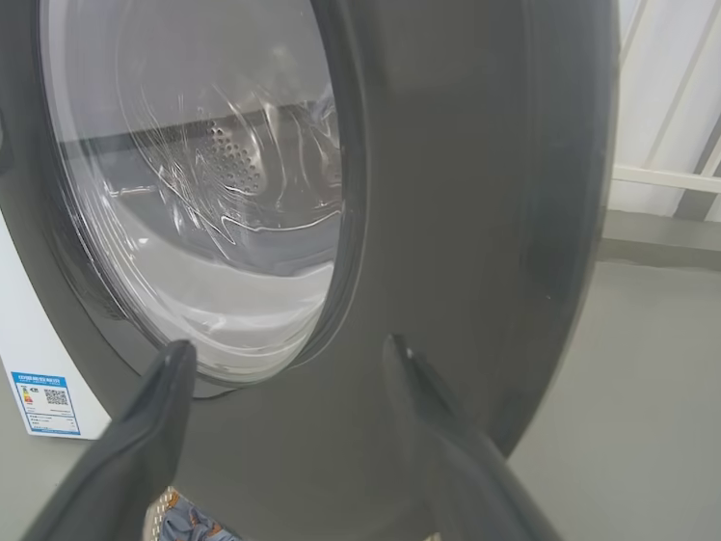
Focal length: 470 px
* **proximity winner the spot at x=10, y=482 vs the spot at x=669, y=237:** spot at x=10, y=482
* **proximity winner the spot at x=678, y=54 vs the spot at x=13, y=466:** spot at x=13, y=466
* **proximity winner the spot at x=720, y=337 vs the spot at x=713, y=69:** spot at x=720, y=337
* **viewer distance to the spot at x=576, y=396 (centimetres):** 85.8
